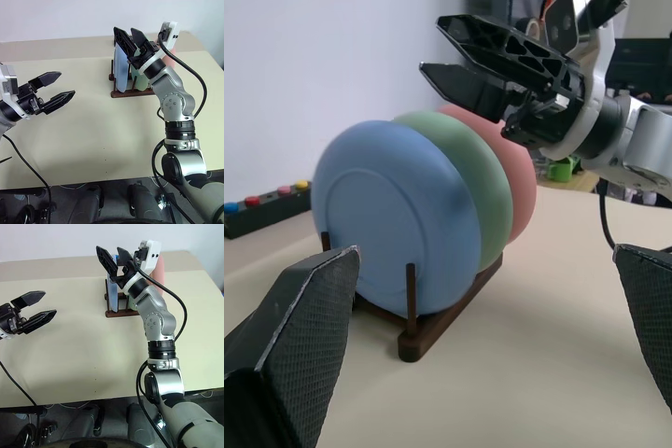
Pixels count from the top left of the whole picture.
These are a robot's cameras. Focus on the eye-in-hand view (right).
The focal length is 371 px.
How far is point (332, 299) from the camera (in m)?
0.081
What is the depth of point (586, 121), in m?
0.237
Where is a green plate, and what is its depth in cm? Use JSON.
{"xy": [478, 178], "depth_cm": 33.6}
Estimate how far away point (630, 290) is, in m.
0.093
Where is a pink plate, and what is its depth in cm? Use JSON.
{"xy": [520, 182], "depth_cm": 40.6}
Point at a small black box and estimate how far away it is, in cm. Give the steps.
Position in the image: (258, 207)
Edge pixels: (259, 195), (268, 224)
Span in pixels = sqrt((268 - 259)^2 + (224 - 195)^2) = 30 px
Actual span: about 5.1 cm
Distance from the camera = focal length * actual span / span in pixels = 371 * 5.1 / 30 = 63.1 cm
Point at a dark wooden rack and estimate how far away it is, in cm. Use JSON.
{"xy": [437, 317], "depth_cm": 35.8}
